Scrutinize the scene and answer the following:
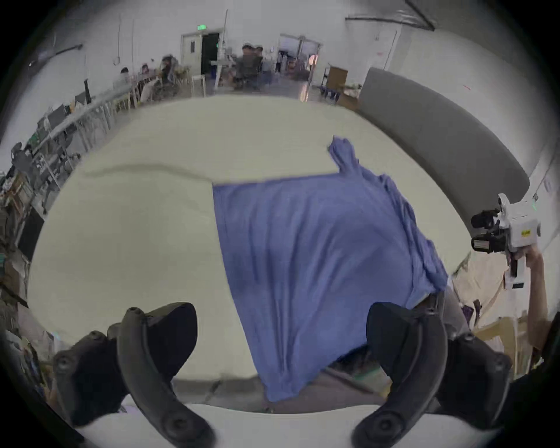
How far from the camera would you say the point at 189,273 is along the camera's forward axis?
10.06 inches

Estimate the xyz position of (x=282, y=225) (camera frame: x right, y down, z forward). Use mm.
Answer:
(5, 2, 343)

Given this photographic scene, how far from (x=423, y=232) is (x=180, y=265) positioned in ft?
2.20

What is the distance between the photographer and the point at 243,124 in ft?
2.06

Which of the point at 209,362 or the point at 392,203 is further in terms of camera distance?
the point at 392,203

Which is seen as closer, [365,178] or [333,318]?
[333,318]

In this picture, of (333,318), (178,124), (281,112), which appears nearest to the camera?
(333,318)

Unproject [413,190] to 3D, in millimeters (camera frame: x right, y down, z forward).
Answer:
(579, -151, 564)

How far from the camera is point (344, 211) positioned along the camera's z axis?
15.59 inches

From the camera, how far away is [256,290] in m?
0.26

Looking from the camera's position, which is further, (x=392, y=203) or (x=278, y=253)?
(x=392, y=203)

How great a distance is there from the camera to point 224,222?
32.7 cm

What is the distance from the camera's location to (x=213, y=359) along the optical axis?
183 millimetres

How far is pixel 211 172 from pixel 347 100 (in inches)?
194.58

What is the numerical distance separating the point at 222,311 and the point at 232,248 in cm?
11.3

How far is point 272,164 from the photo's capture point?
0.47m

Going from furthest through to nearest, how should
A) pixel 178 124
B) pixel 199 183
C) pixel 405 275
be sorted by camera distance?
1. pixel 178 124
2. pixel 199 183
3. pixel 405 275

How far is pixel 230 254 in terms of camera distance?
288mm

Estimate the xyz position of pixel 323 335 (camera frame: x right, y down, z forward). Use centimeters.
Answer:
(7.0, 18.4, 22.9)

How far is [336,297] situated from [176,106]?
134.9cm

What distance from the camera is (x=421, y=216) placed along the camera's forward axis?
18.28 inches

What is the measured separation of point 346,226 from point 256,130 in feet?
1.69

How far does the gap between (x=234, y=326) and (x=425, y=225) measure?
2.108 feet
